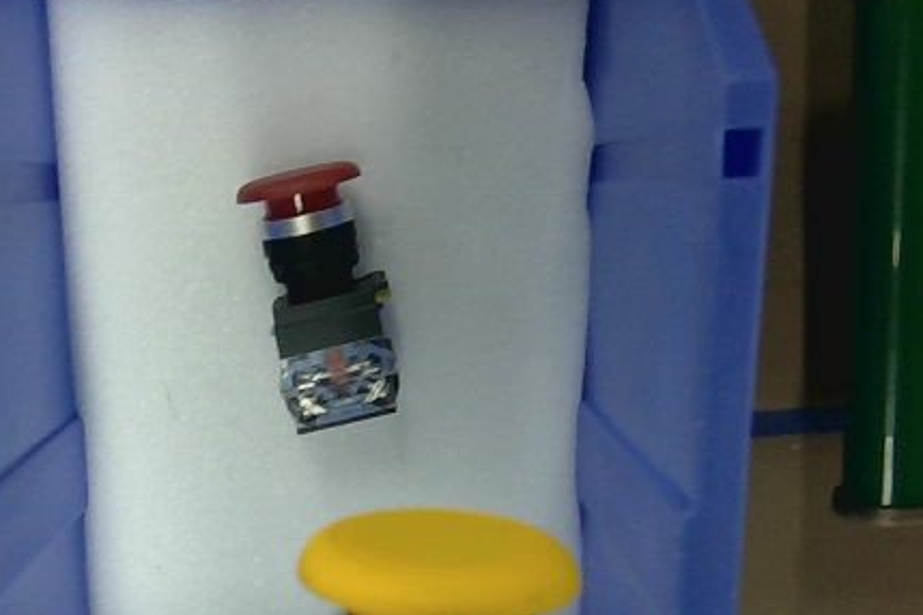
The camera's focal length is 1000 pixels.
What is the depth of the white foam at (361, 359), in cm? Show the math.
Real size ≈ 17.0 cm
Endpoints: (75, 369), (582, 352)
Size in pixels = √((582 - 75)² + (369 - 352)²) = 507 px
Distance = focal length × real size / size in pixels = 1000 × 17.0 / 507 = 33.5 cm
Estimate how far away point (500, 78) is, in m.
0.32
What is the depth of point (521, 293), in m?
0.33
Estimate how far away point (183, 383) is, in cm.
33.8
